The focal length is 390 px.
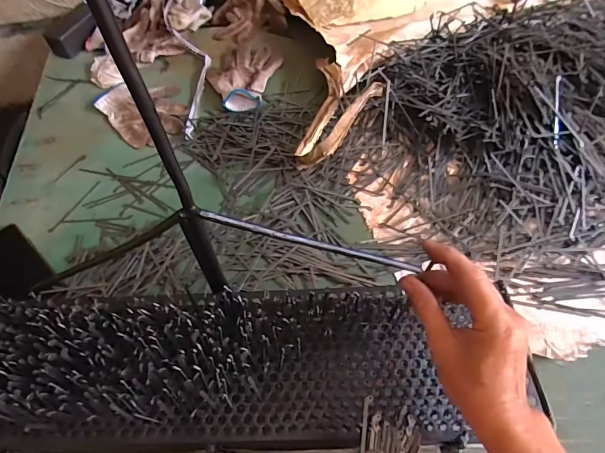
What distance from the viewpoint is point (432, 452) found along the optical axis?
16.16 inches

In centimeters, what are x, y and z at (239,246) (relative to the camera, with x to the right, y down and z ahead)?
(-9.1, 2.8, 54.9)

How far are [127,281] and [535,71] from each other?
26.64 inches

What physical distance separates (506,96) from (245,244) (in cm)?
46.6

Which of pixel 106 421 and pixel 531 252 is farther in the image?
pixel 531 252

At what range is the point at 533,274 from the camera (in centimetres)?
51.7

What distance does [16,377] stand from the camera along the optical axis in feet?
1.104

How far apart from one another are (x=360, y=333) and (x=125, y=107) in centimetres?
60.5

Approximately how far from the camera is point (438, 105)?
0.629 metres

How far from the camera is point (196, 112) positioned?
0.707m

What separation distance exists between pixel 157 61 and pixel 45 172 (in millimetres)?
324

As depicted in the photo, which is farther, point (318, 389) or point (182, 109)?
point (182, 109)

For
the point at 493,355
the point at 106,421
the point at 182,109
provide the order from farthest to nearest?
the point at 182,109, the point at 106,421, the point at 493,355

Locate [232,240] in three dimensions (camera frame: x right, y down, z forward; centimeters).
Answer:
(-10.1, 2.0, 55.5)

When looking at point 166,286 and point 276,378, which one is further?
point 166,286

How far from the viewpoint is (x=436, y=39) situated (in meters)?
0.708

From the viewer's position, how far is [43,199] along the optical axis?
0.605 metres

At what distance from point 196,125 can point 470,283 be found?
0.554 metres

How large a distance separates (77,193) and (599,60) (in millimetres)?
828

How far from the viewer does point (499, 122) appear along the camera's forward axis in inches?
24.26

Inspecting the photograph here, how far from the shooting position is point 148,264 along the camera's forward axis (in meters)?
0.531

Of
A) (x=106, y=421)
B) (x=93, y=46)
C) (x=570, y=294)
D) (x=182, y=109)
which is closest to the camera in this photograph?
(x=106, y=421)

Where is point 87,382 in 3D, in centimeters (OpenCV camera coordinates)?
(-18.8, 13.7, 33.2)
